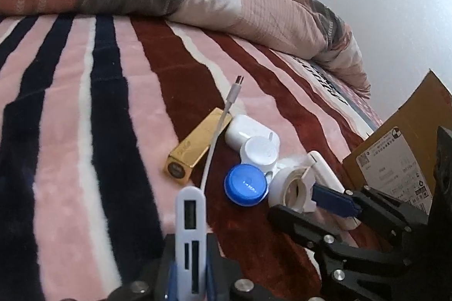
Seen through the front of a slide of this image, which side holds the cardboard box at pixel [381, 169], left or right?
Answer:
Right
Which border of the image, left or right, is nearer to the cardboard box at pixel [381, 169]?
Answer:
Right
